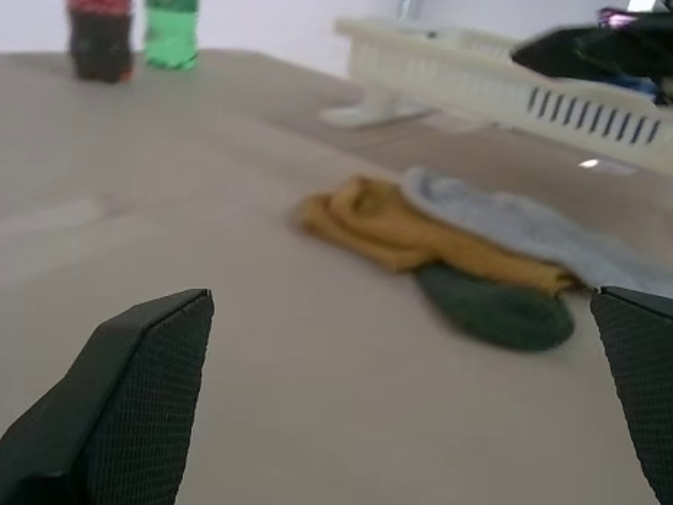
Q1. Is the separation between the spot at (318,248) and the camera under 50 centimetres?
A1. Yes

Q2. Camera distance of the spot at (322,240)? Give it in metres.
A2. 0.346

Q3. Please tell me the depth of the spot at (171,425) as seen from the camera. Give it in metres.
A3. 0.082

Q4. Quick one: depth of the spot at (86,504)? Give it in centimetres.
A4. 5.8

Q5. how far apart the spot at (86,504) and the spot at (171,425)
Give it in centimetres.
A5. 2.4

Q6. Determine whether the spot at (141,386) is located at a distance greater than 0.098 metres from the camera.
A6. No

